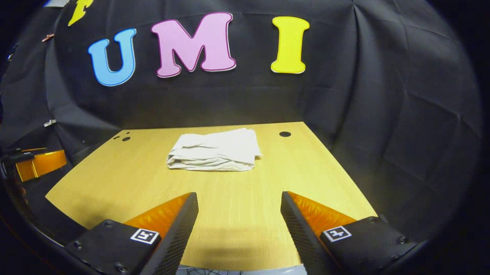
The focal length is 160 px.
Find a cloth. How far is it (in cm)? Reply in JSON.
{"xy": [223, 151], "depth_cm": 57.6}
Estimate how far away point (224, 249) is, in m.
0.250
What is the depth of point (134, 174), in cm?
49.6
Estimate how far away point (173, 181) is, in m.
0.474
